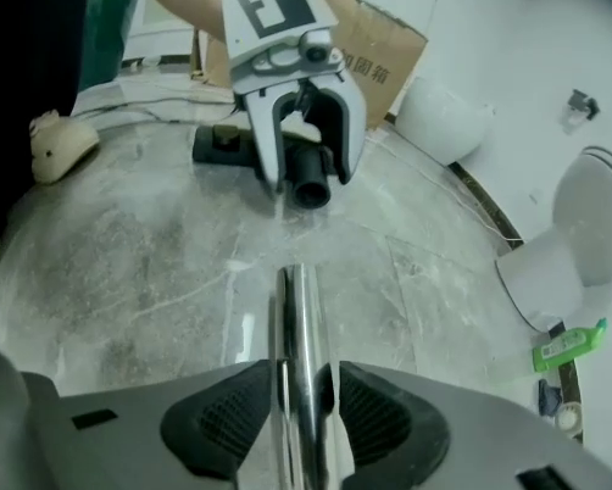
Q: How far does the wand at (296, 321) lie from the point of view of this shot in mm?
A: Roughly 111 mm.
